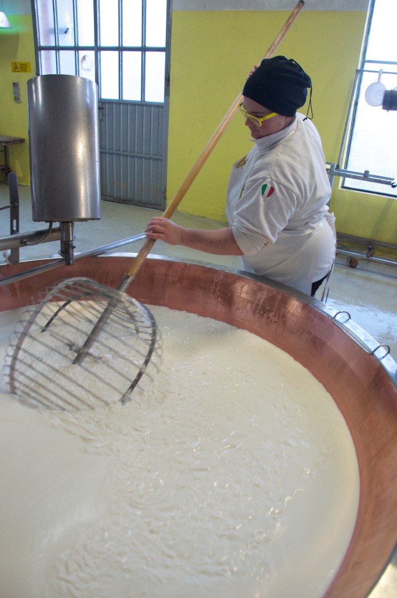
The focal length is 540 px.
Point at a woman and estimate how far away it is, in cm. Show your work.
Pixel: (274, 189)
Endpoints: (267, 277), (282, 56)
Size in pixels = sqrt((282 - 267)^2 + (277 - 56)^2) = 222 px
True size ≈ 88.2 cm
Depth = focal length * true size / size in pixels = 540 * 88.2 / 222 = 214.5 cm
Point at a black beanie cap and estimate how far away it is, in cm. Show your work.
Pixel: (278, 85)
Endpoints: (246, 80), (306, 90)
Size in pixels = sqrt((306 - 246)^2 + (90 - 80)^2) = 61 px
True size ≈ 23.1 cm
Depth = focal length * true size / size in pixels = 540 * 23.1 / 61 = 204.5 cm
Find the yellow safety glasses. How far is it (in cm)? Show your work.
Pixel: (254, 118)
Endpoints: (239, 108), (272, 118)
Size in pixels = sqrt((272 - 239)^2 + (118 - 108)^2) = 34 px
True size ≈ 13.5 cm
Depth = focal length * true size / size in pixels = 540 * 13.5 / 34 = 214.4 cm
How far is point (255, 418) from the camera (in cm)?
211.0
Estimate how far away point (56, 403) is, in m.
2.093
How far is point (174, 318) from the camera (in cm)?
274.3
